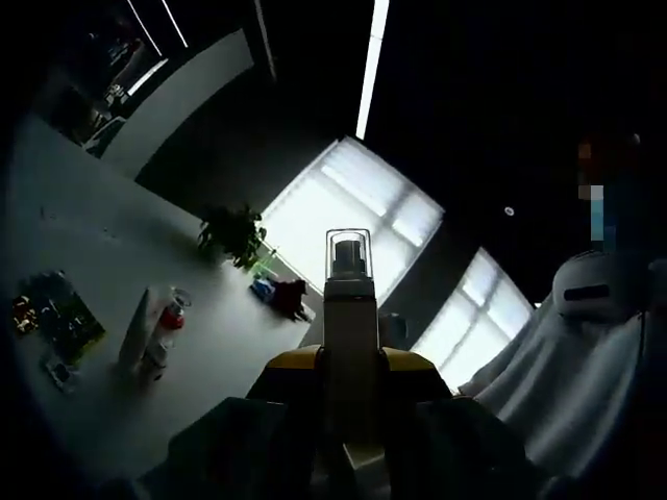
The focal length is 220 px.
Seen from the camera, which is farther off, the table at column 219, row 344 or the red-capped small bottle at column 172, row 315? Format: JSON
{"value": "table"}
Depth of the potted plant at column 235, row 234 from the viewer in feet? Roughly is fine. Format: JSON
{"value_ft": 3}
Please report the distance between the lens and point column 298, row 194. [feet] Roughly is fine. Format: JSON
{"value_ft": 9}
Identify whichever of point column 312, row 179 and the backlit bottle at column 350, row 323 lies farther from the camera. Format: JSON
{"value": "point column 312, row 179"}
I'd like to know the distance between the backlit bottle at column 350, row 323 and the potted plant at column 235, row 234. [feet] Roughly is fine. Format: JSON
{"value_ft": 3}
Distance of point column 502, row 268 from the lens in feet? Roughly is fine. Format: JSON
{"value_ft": 8}
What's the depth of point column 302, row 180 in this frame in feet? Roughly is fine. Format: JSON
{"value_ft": 9}
